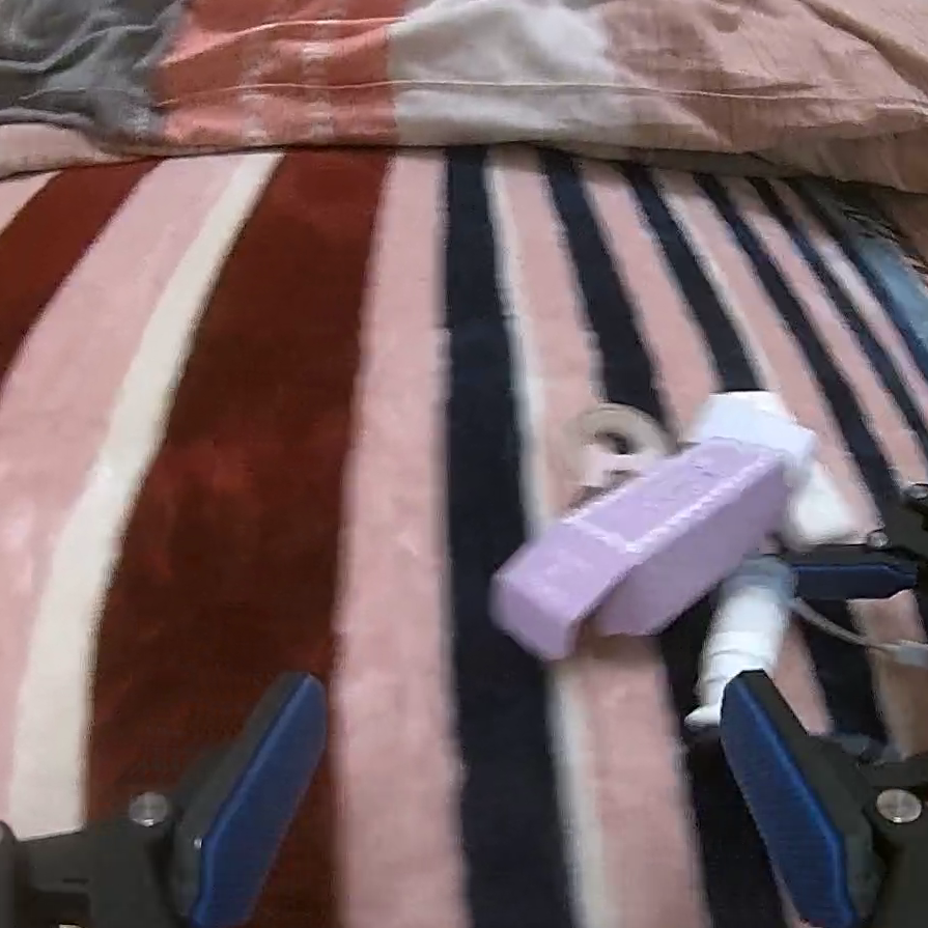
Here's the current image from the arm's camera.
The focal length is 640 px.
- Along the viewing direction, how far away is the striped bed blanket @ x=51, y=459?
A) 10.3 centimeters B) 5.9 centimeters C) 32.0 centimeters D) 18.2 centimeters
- D) 18.2 centimeters
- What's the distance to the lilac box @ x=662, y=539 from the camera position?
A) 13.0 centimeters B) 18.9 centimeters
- B) 18.9 centimeters
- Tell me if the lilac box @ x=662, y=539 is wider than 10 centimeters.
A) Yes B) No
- B) No
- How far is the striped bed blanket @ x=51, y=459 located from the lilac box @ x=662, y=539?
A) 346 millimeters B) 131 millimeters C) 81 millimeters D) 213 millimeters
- D) 213 millimeters
